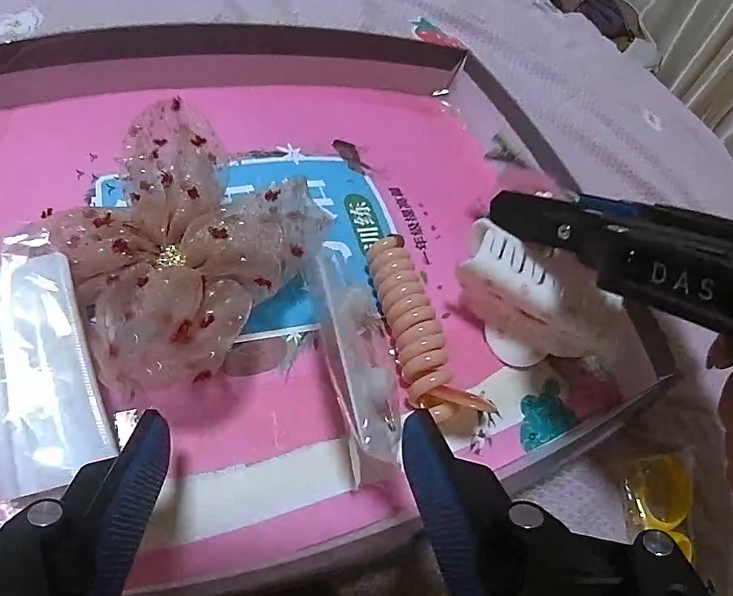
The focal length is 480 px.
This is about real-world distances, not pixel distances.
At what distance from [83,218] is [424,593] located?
0.17 metres

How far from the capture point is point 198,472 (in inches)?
5.26

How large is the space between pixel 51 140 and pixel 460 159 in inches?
8.40

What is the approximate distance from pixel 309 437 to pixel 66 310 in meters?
0.09

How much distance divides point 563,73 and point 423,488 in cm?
44.1

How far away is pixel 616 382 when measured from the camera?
217mm

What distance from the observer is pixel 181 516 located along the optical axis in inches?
4.91

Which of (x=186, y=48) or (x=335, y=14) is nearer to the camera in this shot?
(x=186, y=48)

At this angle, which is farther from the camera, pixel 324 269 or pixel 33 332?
pixel 324 269

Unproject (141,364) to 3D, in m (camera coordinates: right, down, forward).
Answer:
(-0.064, 0.019, 0.127)

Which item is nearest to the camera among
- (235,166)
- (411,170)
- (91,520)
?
(91,520)

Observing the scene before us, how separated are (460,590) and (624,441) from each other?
174mm

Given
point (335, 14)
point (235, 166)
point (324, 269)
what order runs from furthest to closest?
1. point (335, 14)
2. point (235, 166)
3. point (324, 269)

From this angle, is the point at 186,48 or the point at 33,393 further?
the point at 186,48

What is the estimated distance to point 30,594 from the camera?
0.04 meters

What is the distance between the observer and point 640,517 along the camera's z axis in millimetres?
179

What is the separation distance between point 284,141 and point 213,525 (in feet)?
0.56

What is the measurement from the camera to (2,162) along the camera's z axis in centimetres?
15.9

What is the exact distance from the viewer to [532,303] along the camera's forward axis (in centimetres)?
17.8

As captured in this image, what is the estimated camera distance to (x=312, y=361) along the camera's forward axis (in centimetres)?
16.7

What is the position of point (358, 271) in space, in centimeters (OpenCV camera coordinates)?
(-0.3, -1.1, 19.4)

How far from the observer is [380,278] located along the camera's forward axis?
0.18m

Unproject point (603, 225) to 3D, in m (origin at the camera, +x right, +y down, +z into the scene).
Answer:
(0.078, -0.023, 0.142)
